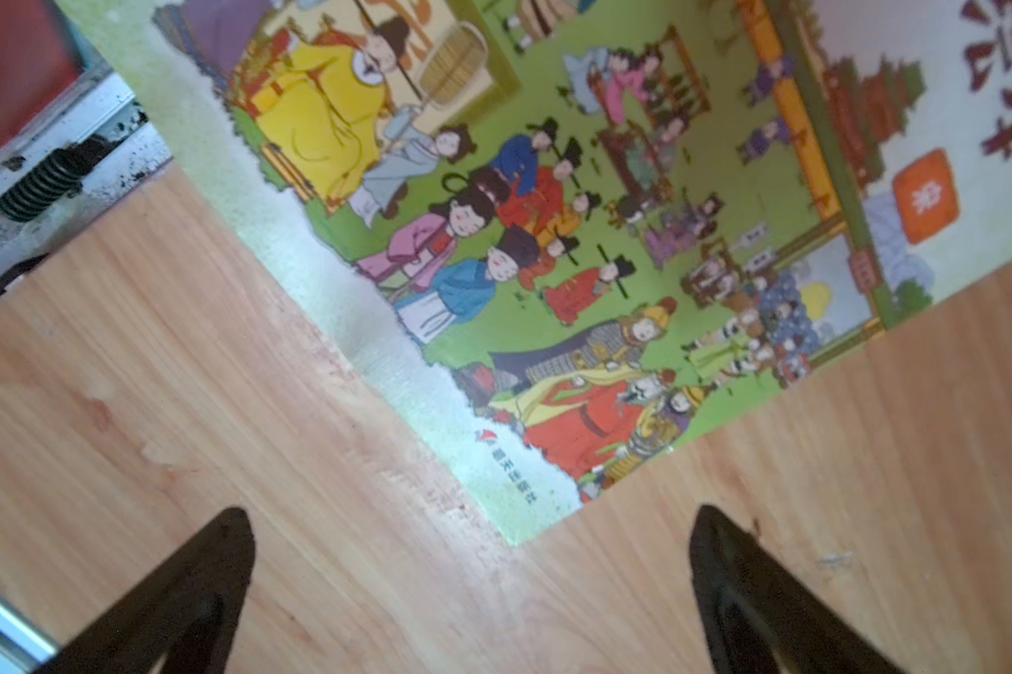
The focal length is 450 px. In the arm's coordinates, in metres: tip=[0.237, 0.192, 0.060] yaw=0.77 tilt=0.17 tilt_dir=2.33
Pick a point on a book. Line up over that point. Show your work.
Book: pixel (610, 147)
Going straight down, the gripper lands at: (461, 406)
Error right in the picture ≈ 0.038 m
Error up in the picture ≈ 0.072 m
Picture right, in the arm's axes = (cos(yaw), sin(yaw)) = (cos(0.77), sin(0.77)) = (0.718, 0.696)
Picture up, in the arm's axes = (-sin(yaw), cos(yaw)) = (-0.696, 0.718)
Move = error right · picture right + error up · picture up = 0.038 · (0.718, 0.696) + 0.072 · (-0.696, 0.718) = (-0.023, 0.078) m
Target = tip + move = (0.237, 0.192) + (-0.023, 0.078) = (0.214, 0.270) m
Length of the move = √((-0.023)² + 0.078²) = 0.081 m
Lined up before the move (within 0.02 m)? 0.081 ≥ 0.02, so no
